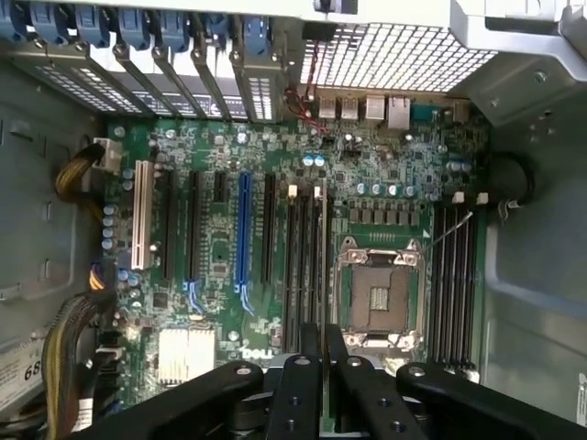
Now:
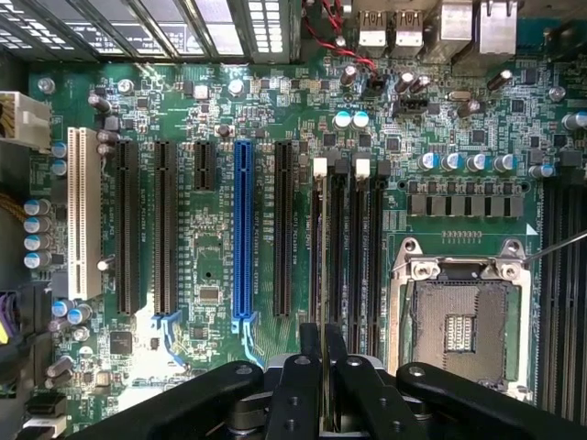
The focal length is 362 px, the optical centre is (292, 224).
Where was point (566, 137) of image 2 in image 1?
[448, 176]
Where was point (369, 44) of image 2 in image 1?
[325, 116]
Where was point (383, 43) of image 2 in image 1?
[334, 116]
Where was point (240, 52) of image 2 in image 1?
[245, 116]
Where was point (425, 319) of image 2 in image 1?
[357, 289]
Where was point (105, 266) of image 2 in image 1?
[154, 248]
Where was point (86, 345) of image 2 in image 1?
[137, 300]
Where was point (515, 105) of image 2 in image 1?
[417, 155]
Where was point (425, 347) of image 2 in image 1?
[357, 307]
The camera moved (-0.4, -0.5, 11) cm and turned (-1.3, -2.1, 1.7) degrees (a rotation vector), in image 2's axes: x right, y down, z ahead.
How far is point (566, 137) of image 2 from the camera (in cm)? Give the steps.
Same point in image 1: (448, 176)
Lens distortion: small
With the camera's turn undone = (448, 176) rotated by (1.3, 2.1, -1.7) degrees = (463, 162)
Parallax in x = 463 - 566 = -103 px
Pixels from centre = 463 - 292 = 171 px
Depth = (focal length * move right - pixels from centre * move ahead) / parallax = (362 * (-0.4) - 171 * 11) / (-103) = (-144.8 - 1881) / (-103) = -2025.8 / (-103) = 19.7 cm
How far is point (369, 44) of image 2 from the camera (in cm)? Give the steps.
Same point in image 1: (325, 116)
Lens distortion: small
With the camera's turn undone = (325, 116) rotated by (1.3, 2.1, -1.7) degrees = (335, 105)
Parallax in y = 105 - 44 = 61 px
Pixels from centre = 105 - 224 = -119 px
Depth = (focal length * move down - pixels from centre * move ahead) / parallax = (362 * (-0.5) - (-119) * 11) / 61 = (-181 - (-1309)) / 61 = 1128 / 61 = 18.5 cm
